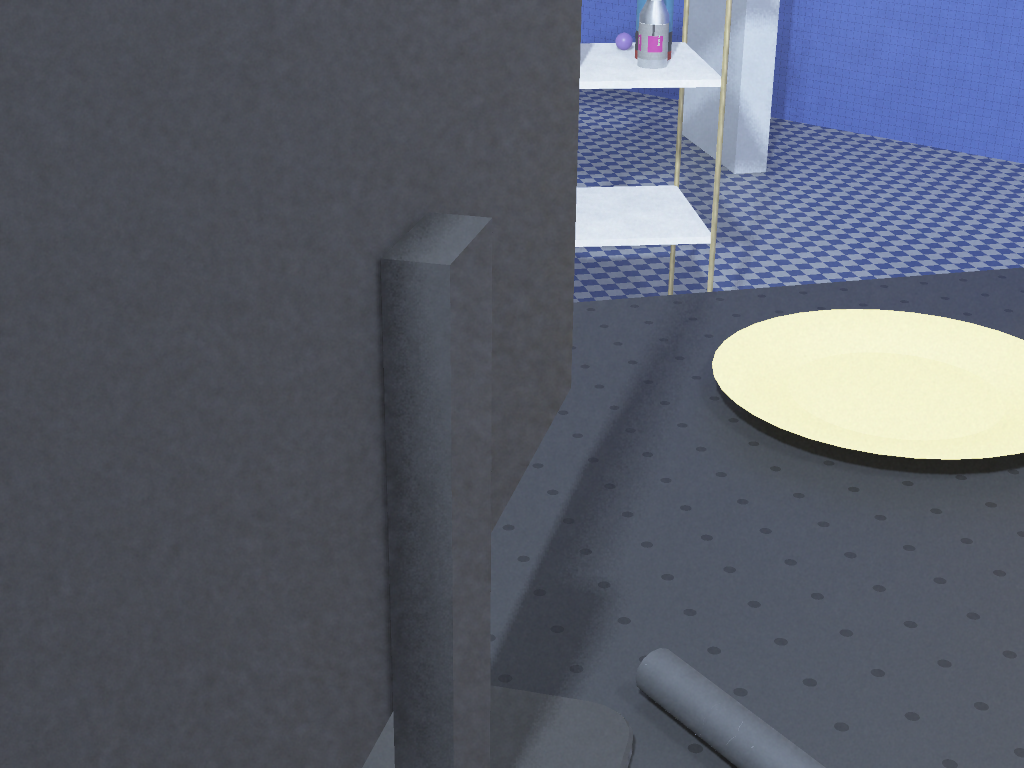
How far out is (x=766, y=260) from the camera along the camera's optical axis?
11.157 ft

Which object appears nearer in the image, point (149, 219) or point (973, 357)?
point (149, 219)

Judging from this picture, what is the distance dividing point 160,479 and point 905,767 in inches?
18.05

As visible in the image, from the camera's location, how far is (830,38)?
4407 millimetres

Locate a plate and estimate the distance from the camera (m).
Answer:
(881,382), 1.109 m

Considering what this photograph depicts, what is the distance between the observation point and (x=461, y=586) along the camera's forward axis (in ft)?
1.902

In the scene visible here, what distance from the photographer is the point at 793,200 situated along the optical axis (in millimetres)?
3823

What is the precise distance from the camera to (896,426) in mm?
1040

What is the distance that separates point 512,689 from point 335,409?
293mm

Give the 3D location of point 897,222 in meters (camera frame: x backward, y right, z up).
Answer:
(-3.665, 0.941, 0.394)

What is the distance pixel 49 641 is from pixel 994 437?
80.4cm

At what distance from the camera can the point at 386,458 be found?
1.809 ft

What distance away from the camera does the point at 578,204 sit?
2.804 metres

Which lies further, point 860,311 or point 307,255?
point 860,311

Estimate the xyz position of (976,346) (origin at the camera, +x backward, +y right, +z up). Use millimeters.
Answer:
(-1153, 356, 29)

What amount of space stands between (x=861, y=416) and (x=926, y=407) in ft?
0.171

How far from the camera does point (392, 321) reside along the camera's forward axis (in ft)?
1.733

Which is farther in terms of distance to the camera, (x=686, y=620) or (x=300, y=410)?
(x=686, y=620)
